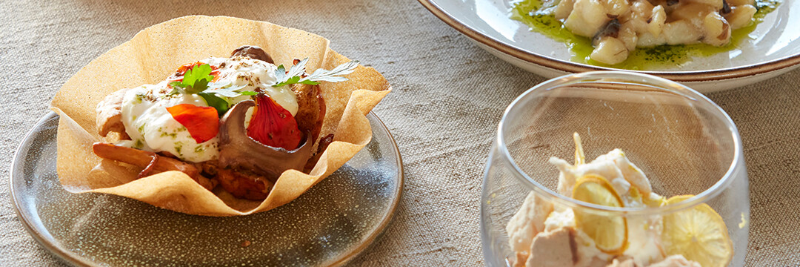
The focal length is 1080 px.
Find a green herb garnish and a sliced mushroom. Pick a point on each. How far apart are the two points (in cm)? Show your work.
Green herb garnish: pixel (314, 76), depth ≈ 49.6 cm
Sliced mushroom: pixel (255, 150), depth ≈ 47.0 cm
Offset in the image plane ≈ 4.1 cm
Depth offset = 49.6 − 47.0 = 2.6 cm
Straight-line distance = √(offset in the image plane² + depth offset²) = √(4.1² + 2.6²) = 4.9 cm
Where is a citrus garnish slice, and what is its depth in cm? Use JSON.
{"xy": [597, 221], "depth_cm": 36.5}
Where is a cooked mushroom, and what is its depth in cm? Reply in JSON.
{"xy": [150, 162], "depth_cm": 46.8}
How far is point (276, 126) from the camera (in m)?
0.481
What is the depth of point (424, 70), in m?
0.613
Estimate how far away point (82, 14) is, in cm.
66.5
